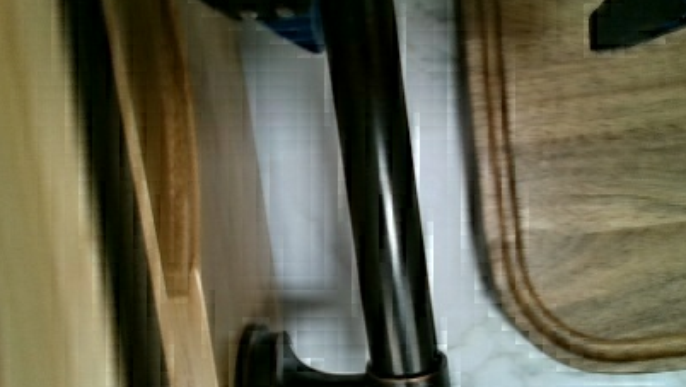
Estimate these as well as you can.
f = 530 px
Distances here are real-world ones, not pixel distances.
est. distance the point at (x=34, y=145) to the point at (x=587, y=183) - 20.2 centimeters.
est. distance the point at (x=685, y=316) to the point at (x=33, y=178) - 24.8 centimeters.
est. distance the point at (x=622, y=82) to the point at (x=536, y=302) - 10.0 centimeters.
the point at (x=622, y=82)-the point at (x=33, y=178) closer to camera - The point at (x=33, y=178).
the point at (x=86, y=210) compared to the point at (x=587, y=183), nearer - The point at (x=86, y=210).
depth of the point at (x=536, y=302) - 22.8 centimeters.
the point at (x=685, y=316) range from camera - 22.6 centimeters.
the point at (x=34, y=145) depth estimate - 11.0 centimeters.
